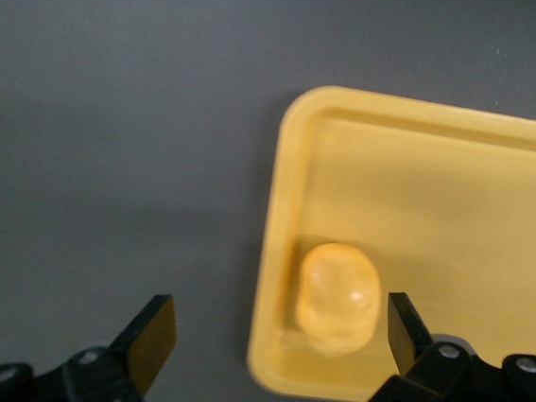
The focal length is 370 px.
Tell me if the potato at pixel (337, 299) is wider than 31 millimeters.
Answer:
yes
